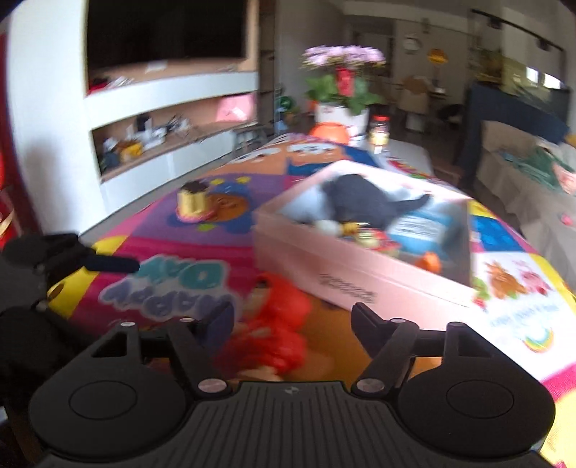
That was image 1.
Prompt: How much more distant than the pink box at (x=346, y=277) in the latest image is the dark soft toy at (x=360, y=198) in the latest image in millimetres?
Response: 76 mm more distance.

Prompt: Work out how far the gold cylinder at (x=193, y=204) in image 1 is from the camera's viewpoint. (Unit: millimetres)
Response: That's 329 mm.

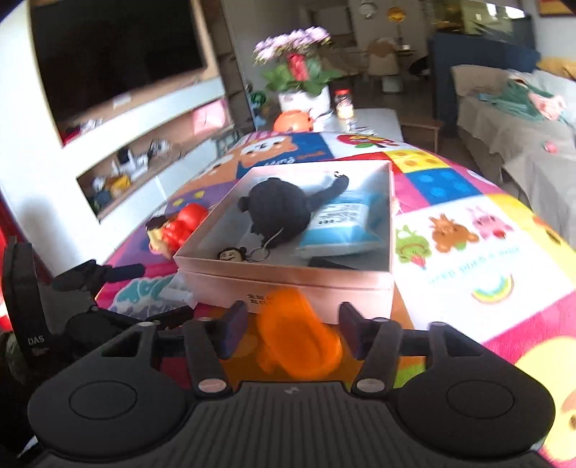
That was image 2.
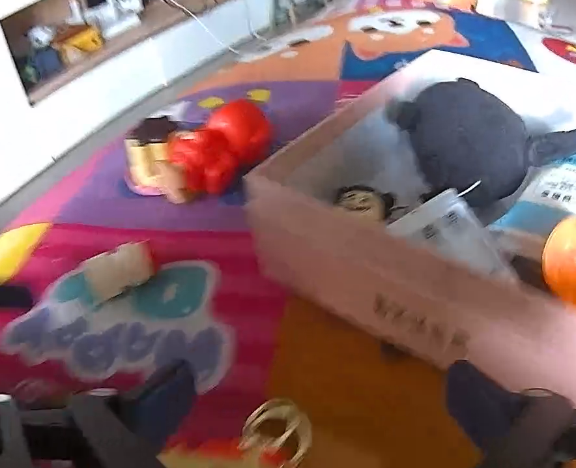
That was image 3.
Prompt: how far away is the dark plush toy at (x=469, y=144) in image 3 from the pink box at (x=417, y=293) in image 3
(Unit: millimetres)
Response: Around 107 mm.

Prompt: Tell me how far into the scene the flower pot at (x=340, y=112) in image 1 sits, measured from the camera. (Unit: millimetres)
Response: Roughly 1121 mm.

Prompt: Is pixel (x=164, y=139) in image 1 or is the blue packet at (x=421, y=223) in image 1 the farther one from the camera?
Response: Pixel (x=164, y=139) in image 1 is more distant.

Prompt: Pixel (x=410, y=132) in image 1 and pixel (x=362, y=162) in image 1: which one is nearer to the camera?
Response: Pixel (x=362, y=162) in image 1 is nearer.

